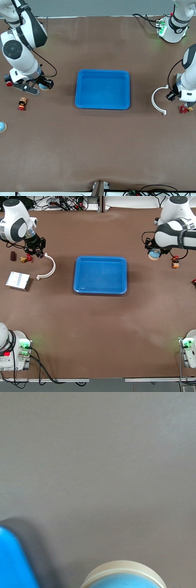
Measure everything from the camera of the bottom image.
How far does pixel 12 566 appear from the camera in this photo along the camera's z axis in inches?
13.77

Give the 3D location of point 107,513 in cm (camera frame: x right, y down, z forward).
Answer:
(1.3, 3.1, 32.6)

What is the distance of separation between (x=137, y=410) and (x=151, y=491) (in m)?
0.10

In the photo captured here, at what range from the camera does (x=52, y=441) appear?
0.33 meters

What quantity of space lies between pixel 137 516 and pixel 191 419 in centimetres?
14.4

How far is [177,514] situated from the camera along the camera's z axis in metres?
0.31

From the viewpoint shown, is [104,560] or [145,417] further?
[104,560]

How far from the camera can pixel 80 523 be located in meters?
0.33

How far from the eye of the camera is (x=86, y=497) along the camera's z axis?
1.079 ft

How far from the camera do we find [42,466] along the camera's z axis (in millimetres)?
335

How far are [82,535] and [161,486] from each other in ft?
0.41

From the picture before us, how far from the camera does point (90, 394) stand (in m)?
0.32

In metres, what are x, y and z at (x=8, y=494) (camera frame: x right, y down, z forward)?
(-0.116, 0.008, 0.345)

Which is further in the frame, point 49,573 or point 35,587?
point 49,573

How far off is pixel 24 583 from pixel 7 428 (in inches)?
8.21

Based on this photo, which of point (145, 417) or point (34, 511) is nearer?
point (145, 417)

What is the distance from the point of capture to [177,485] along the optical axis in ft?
1.01

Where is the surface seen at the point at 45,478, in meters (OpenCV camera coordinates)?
(-0.067, -0.014, 0.335)

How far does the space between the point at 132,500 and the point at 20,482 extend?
5.90 inches

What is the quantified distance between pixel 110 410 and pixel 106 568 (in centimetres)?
22.9

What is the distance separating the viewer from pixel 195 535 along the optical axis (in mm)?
310
